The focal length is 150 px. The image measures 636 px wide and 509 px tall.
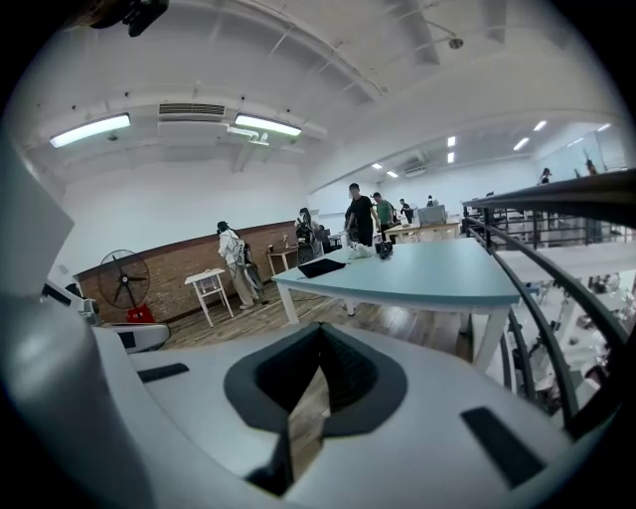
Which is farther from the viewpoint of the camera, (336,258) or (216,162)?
(216,162)

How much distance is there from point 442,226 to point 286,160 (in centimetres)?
398.5

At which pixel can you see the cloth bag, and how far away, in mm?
(358,252), 1003 mm

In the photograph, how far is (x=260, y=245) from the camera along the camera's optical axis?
3.431 m

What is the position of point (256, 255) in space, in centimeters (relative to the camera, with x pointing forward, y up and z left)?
(336.3, -10.1, 145.5)

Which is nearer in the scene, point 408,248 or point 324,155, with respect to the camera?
point 408,248

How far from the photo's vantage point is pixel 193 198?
242.9cm

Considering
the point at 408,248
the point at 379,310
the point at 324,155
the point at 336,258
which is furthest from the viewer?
the point at 324,155

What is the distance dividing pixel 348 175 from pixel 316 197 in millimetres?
1467

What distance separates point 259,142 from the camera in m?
2.159

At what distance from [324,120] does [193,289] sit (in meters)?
4.474

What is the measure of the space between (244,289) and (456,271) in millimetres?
2589

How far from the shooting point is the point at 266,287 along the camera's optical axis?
311.4 centimetres

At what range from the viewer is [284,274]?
3.364ft

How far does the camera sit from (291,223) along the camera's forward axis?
3991mm

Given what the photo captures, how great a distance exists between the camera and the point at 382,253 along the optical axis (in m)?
0.871

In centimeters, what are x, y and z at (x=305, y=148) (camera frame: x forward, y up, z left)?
(364.7, 282.1, 37.5)

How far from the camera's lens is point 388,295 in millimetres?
466
